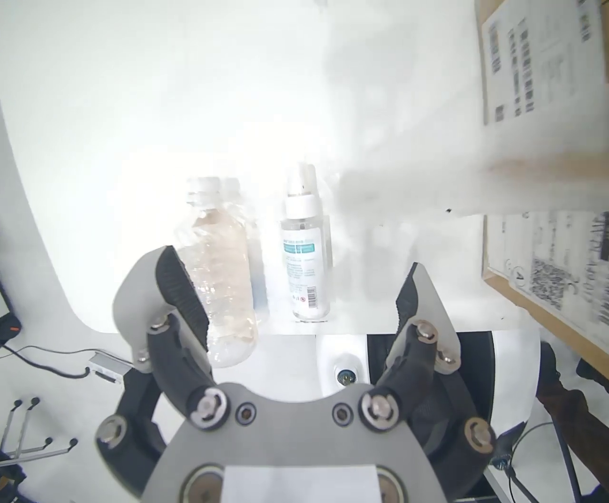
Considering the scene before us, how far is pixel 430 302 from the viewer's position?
3.95 inches

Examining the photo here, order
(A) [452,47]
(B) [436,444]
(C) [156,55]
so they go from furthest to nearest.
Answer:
(C) [156,55] → (A) [452,47] → (B) [436,444]

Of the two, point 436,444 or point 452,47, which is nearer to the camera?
point 436,444

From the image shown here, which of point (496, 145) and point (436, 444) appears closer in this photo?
point (436, 444)

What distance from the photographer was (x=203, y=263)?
0.717 ft

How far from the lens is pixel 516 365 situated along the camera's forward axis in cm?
53.9

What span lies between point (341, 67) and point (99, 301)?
1.326ft

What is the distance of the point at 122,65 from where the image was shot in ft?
0.68

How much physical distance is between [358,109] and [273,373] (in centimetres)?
110.1

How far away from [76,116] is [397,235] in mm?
365

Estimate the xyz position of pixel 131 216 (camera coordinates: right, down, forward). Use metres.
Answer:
(-0.190, -0.043, 0.256)

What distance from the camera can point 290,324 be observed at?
265mm

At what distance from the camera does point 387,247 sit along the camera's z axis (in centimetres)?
22.0

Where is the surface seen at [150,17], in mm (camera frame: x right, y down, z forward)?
(-136, -219, 189)

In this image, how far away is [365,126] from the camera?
19.2 centimetres

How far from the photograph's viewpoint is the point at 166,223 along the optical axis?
0.823 feet

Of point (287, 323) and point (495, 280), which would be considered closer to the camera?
point (495, 280)

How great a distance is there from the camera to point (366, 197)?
0.21m

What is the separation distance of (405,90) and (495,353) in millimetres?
658

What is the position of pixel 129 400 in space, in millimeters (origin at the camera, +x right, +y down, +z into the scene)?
(-58, 51, 75)

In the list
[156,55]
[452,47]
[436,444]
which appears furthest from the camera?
[156,55]

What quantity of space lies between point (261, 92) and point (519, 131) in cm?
19.7

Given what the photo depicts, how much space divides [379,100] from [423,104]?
0.04 meters
